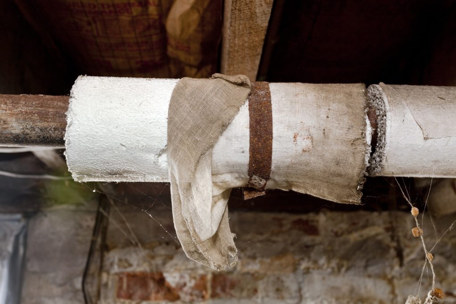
- the plaster-coated insulation @ (298, 135) - width: 0.095 m
- the rusty clamp strap @ (259, 139) - width: 0.024 m
- the cloth wrapping @ (297, 152) depth value: 0.401 m
- d(the plaster-coated insulation @ (298, 135), the cloth wrapping @ (297, 152)): 0.019 m
- true-size winner the plaster-coated insulation @ (298, 135) vs the rusty clamp strap @ (259, 139): the plaster-coated insulation
